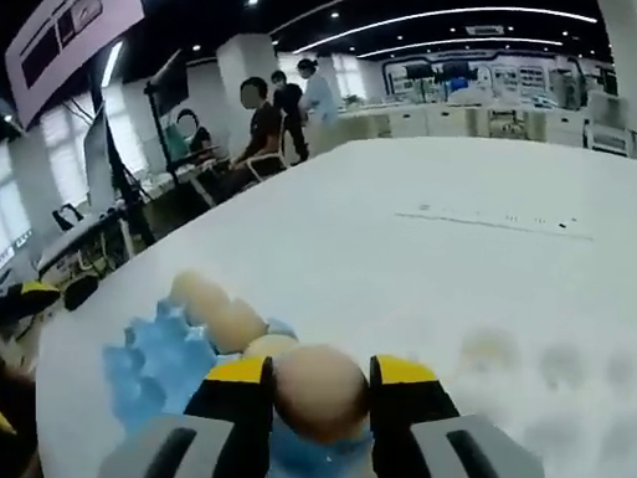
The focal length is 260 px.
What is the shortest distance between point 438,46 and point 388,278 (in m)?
6.082

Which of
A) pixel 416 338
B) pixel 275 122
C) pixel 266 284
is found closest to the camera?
pixel 416 338

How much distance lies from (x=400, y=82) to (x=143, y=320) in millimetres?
6268

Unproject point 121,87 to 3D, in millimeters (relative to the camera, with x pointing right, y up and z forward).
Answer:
(-3333, 2530, 2897)

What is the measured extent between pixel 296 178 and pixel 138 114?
442.2cm

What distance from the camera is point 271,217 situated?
465mm

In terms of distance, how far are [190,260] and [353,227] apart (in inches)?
10.35

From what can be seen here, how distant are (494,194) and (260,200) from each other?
47.2cm

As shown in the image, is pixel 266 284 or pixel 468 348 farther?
pixel 266 284

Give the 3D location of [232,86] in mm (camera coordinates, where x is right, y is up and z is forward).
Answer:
(-1440, 2550, 3679)

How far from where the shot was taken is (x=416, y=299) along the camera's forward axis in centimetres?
21.1

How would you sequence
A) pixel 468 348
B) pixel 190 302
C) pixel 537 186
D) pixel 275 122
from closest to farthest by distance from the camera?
1. pixel 468 348
2. pixel 190 302
3. pixel 537 186
4. pixel 275 122

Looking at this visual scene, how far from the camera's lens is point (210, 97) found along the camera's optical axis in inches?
163.95

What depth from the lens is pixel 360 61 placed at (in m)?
4.961

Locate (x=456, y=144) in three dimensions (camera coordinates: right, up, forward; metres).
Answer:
(0.397, 0.271, 0.646)

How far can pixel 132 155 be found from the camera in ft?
11.051

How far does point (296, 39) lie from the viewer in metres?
4.285

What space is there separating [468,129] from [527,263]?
8.014ft

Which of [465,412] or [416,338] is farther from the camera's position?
[416,338]

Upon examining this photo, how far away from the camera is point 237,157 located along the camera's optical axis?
2108 millimetres

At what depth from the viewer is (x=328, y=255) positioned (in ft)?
1.017

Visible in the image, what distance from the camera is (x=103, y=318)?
0.290 meters

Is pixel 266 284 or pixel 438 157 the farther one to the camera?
pixel 438 157
